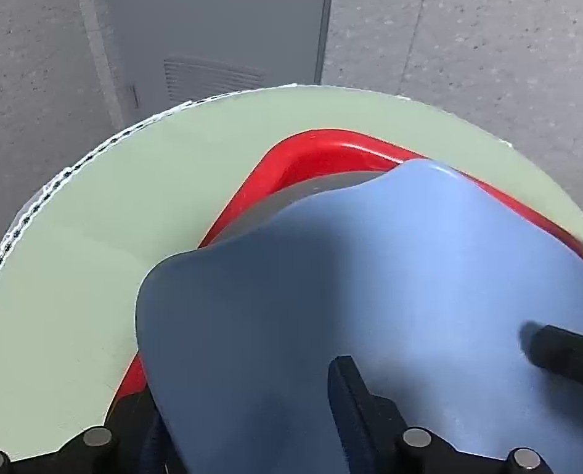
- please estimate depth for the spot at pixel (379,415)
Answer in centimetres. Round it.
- 9 centimetres.
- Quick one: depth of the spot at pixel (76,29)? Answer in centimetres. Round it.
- 98 centimetres.
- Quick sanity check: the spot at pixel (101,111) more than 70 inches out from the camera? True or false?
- False.
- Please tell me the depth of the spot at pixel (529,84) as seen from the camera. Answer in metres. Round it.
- 0.74 metres.
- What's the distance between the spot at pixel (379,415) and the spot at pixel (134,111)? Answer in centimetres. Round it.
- 159 centimetres.
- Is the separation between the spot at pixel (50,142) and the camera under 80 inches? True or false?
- True.
